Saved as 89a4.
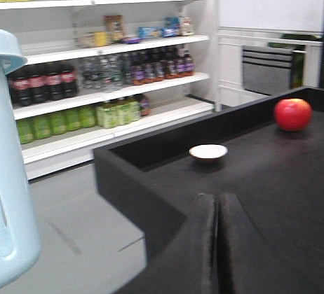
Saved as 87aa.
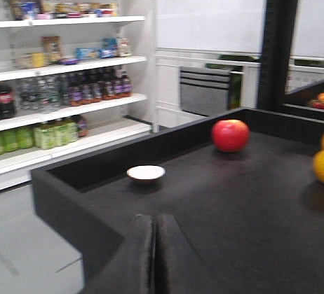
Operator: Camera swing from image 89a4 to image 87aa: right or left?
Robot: right
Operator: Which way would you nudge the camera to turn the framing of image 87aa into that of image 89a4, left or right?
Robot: left
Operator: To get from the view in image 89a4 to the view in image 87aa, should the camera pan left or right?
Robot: right
